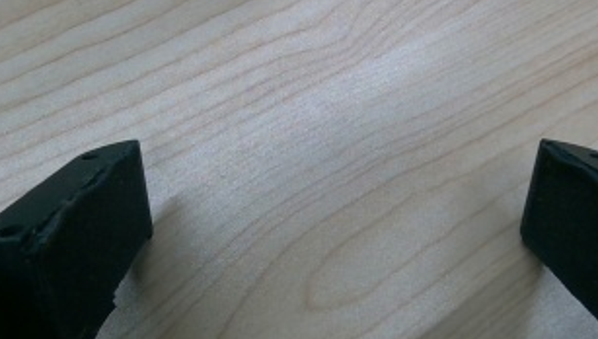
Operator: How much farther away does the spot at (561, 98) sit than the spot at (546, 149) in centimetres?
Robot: 3.2
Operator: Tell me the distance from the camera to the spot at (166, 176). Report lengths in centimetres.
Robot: 10.5
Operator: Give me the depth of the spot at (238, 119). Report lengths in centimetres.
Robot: 11.1
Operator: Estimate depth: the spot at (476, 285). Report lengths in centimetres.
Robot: 9.3
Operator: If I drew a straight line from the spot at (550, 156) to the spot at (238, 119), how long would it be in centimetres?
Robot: 7.2
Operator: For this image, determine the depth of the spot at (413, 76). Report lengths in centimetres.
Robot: 11.6
